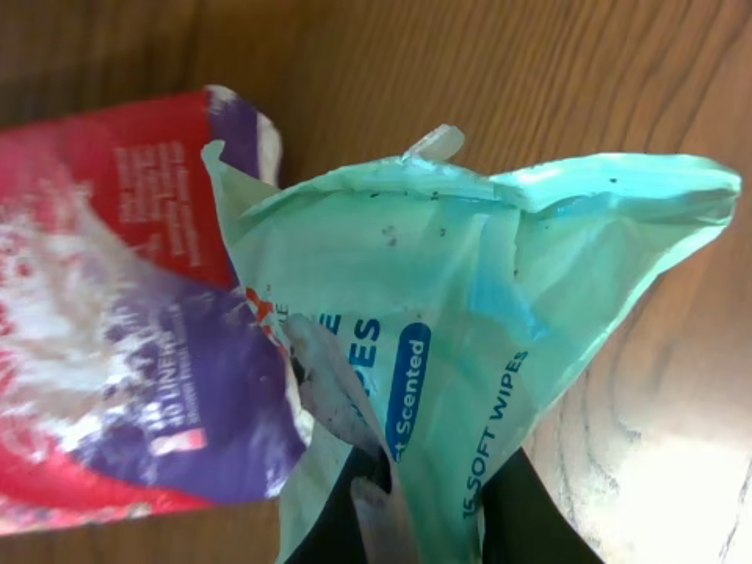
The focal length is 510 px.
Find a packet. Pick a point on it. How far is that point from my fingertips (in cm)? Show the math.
Where the fingertips would meet: pixel (420, 466), depth ≈ 9.5 cm
Packet: pixel (110, 415), depth ≈ 15.2 cm
Forward = object depth - fingertip depth = 15.2 - 9.5 = 5.7 cm
Right of the fingertips ≈ -9.4 cm
Down from the fingertips ≈ 0.6 cm
Distance = √(forward² + right² + down²) = √(5.7² + (-9.4)² + 0.6²) = 11.0 cm
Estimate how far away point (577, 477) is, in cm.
21.5
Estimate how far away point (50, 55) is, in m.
0.21
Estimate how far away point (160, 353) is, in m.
0.15
